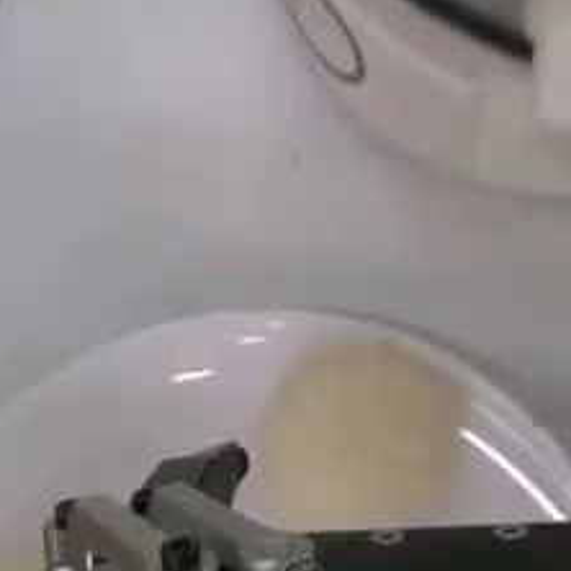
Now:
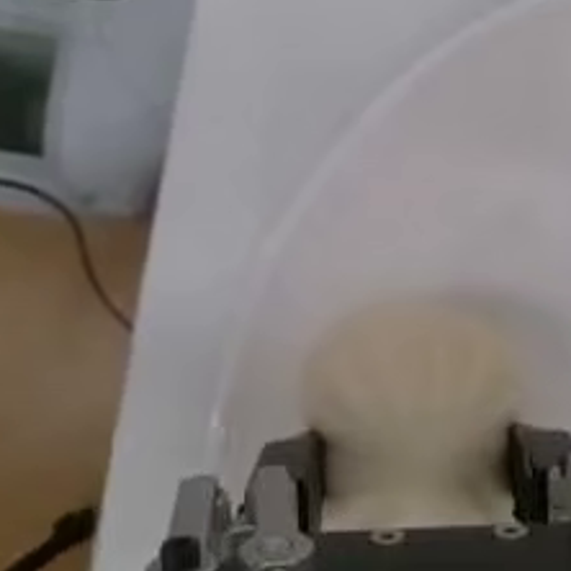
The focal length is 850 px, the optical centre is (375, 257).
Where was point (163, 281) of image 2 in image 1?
out of view
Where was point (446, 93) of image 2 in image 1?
[71, 386]
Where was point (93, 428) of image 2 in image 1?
out of view
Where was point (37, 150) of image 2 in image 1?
out of view
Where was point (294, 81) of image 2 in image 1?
out of view
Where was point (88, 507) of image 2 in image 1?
out of view
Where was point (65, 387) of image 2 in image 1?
out of view
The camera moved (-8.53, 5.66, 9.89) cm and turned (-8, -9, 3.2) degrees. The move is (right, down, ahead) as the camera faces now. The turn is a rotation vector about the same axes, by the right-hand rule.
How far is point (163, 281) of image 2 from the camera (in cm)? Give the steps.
Same point in image 1: out of view, so can't triangulate
Depth by eye: about 28.0 cm
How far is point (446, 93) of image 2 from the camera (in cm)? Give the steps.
Same point in image 1: (71, 386)
Lens distortion: small
Without the rotation = (71, 386) rotated by (8, 9, -3.2) degrees = (221, 276)
Disparity in x = 221 - 446 = -225 px
Pixels from centre = 221 - 375 = -154 px
Depth = (focal length * move right - pixels from centre * move ahead) / disparity = (850 * (-8.53) - (-154) * 9.89) / (-225) = (-7250.5 - (-1523.06)) / (-225) = -5727.44 / (-225) = 25.5 cm
